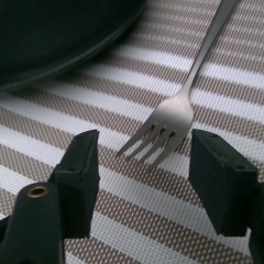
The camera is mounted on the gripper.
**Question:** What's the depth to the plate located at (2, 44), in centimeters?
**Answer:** Close to 18.1 centimeters.

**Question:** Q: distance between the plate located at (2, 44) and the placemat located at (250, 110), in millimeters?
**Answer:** Around 181 millimeters.

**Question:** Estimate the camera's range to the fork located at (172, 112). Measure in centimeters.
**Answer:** It's 14.0 centimeters away.

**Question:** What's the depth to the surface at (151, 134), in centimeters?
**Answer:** 13.6 centimeters or so.

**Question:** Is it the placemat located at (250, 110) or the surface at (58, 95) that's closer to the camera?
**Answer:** The placemat located at (250, 110) is the nearer one.

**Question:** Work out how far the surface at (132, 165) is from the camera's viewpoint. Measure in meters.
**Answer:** I'd say 0.130 meters.

